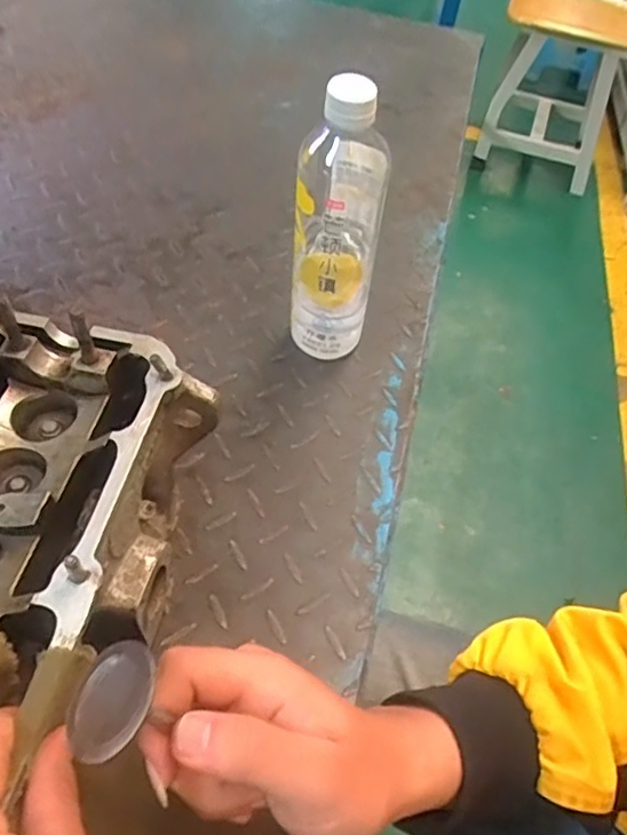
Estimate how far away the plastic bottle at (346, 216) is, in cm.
47.2
